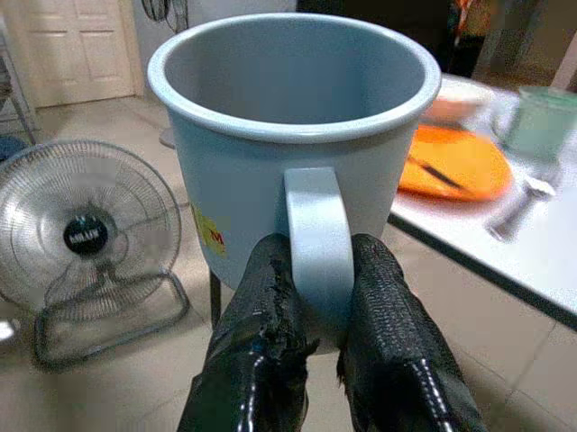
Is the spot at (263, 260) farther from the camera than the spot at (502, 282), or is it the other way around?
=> The spot at (502, 282).
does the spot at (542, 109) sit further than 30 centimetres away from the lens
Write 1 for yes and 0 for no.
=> 1
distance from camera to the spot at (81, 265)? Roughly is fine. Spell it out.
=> Eighty-four centimetres.
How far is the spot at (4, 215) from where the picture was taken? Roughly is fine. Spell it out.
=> Seventy-eight centimetres.
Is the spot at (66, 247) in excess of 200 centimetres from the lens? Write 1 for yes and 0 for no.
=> 0
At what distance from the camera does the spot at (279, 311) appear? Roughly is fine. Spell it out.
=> Six centimetres.
